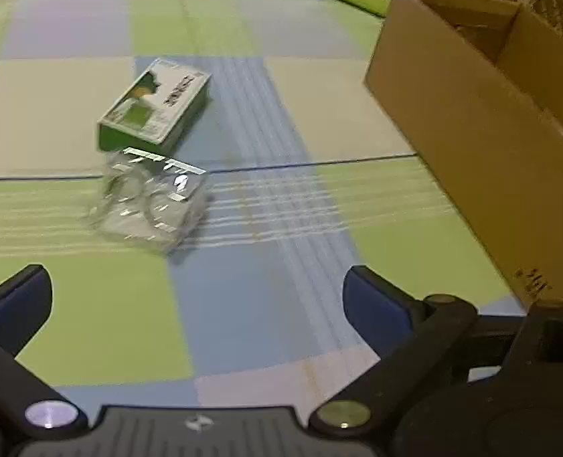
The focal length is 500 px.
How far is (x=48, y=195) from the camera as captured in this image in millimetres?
342

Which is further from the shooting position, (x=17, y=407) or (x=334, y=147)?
(x=334, y=147)

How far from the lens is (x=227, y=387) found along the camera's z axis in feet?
0.940

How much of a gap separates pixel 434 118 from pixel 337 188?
0.401 feet

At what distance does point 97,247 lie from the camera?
0.326m

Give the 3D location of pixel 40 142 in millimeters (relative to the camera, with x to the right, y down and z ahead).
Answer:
(-198, -68, 373)

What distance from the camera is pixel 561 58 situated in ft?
1.660

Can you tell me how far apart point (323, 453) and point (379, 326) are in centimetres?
6.7

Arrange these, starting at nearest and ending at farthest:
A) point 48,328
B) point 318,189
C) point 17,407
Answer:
point 17,407 < point 48,328 < point 318,189

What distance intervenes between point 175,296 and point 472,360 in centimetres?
25.0

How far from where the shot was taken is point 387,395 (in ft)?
0.235

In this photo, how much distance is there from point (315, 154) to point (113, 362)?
262 mm

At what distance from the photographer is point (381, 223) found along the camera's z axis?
1.349 feet

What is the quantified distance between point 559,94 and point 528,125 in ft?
0.788

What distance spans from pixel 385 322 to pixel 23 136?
1.185ft

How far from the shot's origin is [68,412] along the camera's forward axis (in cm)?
6.1

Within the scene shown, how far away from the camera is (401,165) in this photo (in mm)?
471

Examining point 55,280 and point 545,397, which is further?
point 55,280

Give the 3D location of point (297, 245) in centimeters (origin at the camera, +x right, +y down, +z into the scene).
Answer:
(1.2, 1.3, 37.4)

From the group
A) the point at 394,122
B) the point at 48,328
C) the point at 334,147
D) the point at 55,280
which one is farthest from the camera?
the point at 394,122

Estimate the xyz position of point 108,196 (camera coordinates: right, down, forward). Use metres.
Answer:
(-0.128, -0.022, 0.356)

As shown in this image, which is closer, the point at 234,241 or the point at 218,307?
the point at 218,307

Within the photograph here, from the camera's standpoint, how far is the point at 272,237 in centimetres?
37.3
